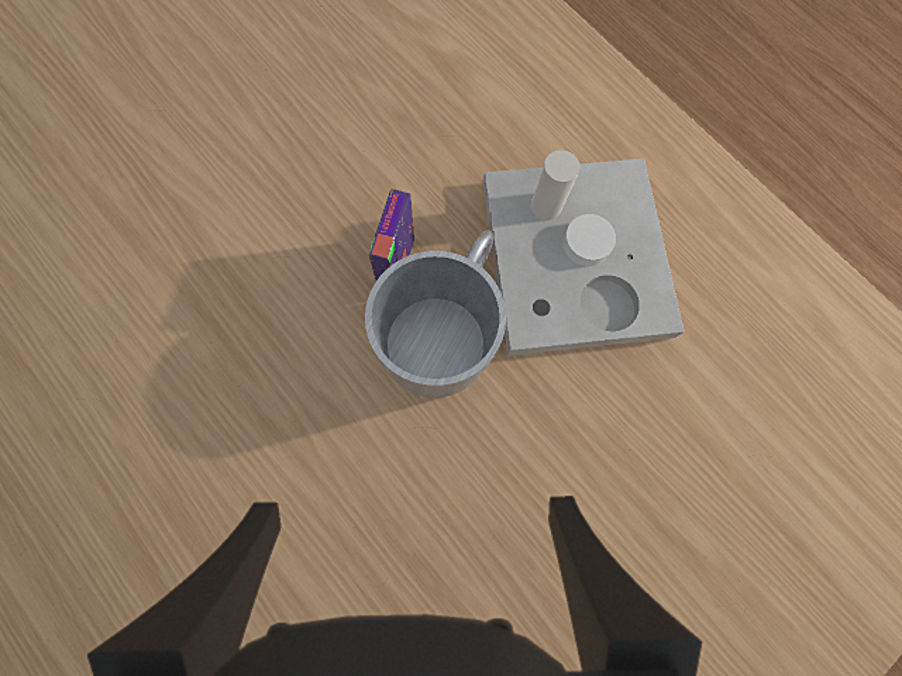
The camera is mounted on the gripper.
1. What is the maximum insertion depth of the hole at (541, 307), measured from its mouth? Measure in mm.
15
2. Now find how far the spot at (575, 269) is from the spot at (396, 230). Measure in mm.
158
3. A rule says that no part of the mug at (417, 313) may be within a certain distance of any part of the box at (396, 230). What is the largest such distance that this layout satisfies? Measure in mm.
5
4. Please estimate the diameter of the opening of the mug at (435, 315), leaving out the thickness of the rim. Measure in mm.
89
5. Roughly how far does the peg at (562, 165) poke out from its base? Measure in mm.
62
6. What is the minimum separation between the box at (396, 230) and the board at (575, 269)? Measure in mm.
67
